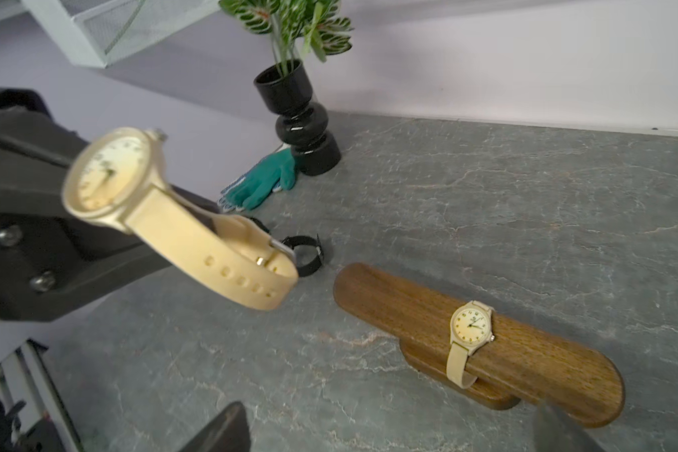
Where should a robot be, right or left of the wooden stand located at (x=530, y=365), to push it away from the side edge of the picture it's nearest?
right
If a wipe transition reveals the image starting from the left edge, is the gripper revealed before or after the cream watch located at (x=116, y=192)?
after
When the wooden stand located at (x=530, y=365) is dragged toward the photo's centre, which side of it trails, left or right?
right
